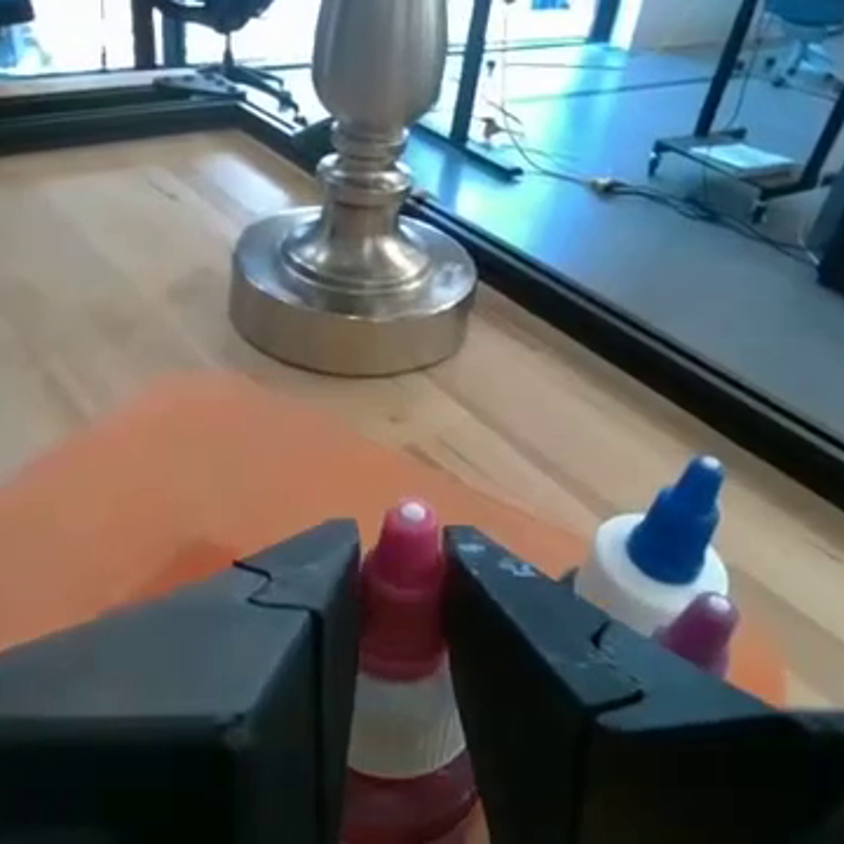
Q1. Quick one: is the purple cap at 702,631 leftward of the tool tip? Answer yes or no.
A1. No

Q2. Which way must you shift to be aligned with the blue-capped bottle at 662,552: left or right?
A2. Right

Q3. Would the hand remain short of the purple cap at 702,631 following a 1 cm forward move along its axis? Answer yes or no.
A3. Yes

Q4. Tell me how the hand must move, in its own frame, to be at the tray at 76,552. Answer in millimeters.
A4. Left 100 mm, then down 77 mm, then forward 132 mm

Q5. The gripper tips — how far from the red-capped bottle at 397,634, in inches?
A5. Approximately 0.6 in

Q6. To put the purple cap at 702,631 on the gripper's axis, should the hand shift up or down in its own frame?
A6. Down

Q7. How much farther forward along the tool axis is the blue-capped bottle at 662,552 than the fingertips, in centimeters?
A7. Approximately 3.2 cm

